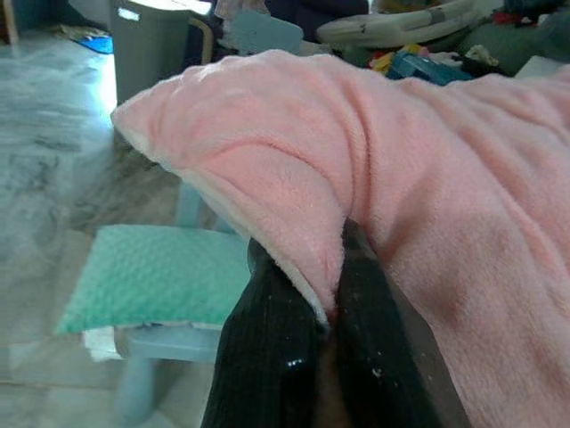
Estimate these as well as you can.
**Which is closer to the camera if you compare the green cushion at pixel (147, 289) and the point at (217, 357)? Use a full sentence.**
Between the green cushion at pixel (147, 289) and the point at (217, 357), the one more in the foreground is the point at (217, 357).

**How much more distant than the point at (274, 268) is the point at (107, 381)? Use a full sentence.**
The point at (107, 381) sits deeper in the scene than the point at (274, 268), by 82.5 cm.

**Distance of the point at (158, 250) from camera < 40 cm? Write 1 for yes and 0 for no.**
0

